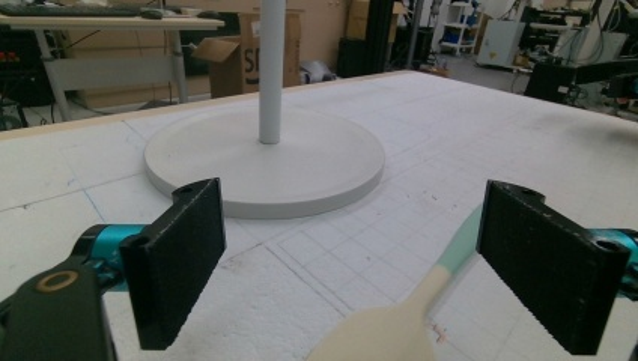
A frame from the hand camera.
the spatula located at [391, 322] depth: 15.5 centimetres
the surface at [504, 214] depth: 9.1 centimetres
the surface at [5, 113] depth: 124.0 centimetres
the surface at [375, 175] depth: 26.3 centimetres
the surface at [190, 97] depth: 263.1 centimetres
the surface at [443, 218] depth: 23.4 centimetres
